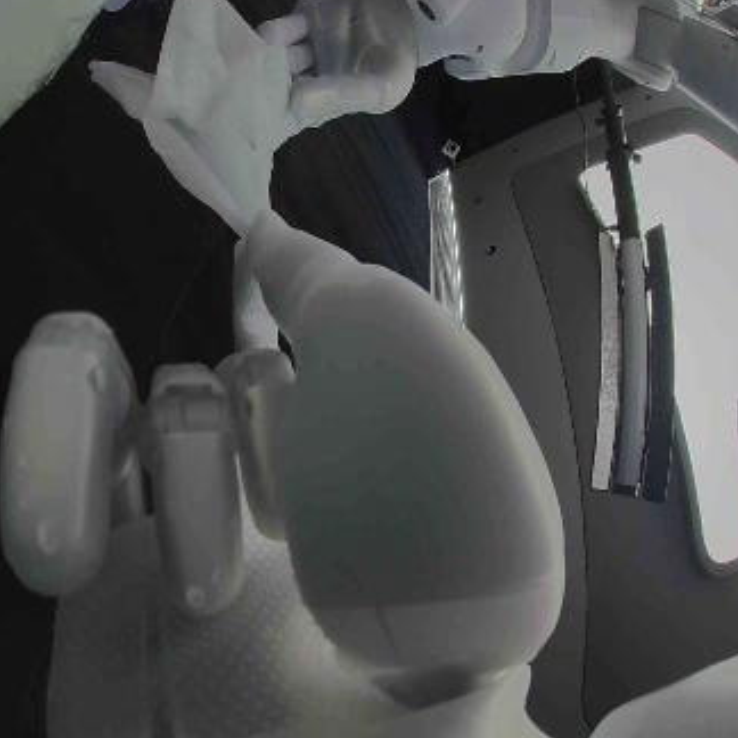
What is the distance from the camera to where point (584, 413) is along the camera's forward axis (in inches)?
47.58

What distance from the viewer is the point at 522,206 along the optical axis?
1.911 m

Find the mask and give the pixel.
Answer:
(210, 89)

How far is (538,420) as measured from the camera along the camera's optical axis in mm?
1318

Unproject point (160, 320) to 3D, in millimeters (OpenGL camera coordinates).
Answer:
(-384, 68, -475)

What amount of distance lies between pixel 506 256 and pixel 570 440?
1.026 m

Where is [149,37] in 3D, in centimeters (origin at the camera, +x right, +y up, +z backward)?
(-50.2, 64.3, -42.5)

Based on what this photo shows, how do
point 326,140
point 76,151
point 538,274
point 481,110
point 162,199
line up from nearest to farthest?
point 76,151
point 162,199
point 326,140
point 538,274
point 481,110

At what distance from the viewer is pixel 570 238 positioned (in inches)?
62.28

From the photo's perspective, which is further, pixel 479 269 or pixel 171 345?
pixel 479 269

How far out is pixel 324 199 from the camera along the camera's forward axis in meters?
1.141

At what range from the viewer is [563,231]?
163.2 centimetres

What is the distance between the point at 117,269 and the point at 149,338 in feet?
0.385

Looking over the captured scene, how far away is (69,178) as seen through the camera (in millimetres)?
310

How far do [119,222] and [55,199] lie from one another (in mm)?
127

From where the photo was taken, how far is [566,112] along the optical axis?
2.038 meters

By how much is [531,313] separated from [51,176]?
1.909 metres

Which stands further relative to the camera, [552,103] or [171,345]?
[552,103]
